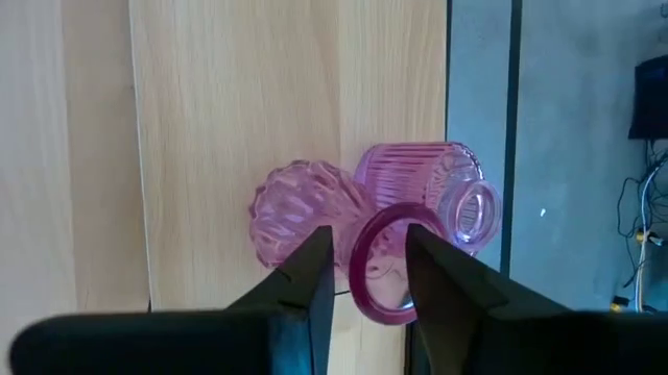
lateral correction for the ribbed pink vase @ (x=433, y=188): right
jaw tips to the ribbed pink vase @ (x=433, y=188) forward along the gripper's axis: 5.6 centimetres
